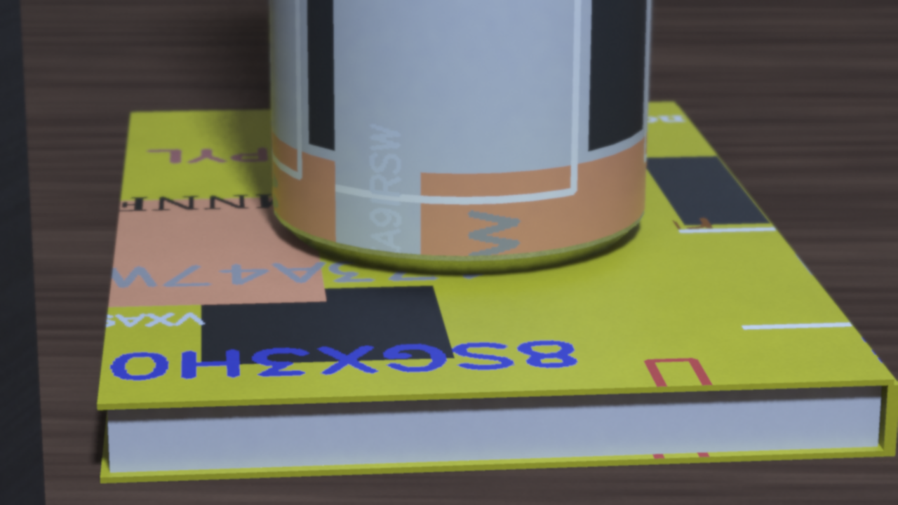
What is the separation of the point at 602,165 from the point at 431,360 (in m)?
0.065

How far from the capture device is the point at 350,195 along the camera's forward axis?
439 mm

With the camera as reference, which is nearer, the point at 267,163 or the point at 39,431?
the point at 39,431

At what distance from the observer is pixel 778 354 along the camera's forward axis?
1.315 ft

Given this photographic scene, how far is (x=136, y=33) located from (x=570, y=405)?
35.2cm

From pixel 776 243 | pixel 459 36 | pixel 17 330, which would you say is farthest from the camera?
pixel 776 243

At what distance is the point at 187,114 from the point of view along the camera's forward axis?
557 millimetres

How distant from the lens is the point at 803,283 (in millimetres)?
438

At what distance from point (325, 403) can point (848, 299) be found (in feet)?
0.442

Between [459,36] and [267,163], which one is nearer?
[459,36]

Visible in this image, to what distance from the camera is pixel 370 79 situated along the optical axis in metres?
0.430

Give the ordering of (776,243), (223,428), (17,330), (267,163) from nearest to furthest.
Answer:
(17,330) → (223,428) → (776,243) → (267,163)

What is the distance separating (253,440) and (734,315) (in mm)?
92

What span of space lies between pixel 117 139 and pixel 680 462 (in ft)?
0.788

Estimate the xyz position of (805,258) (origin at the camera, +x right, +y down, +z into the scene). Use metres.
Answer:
(0.075, 0.001, 0.498)

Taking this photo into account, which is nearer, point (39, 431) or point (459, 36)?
point (39, 431)

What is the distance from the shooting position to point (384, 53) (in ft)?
1.403

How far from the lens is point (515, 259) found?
43.8 centimetres

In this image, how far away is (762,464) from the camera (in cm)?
39.0

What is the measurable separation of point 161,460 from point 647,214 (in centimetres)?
13.6

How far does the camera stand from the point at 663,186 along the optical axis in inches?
19.69

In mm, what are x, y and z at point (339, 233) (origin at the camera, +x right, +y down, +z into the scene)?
(-20, -4, 443)

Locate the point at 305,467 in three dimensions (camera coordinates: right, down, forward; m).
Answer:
(-0.023, 0.035, 0.385)
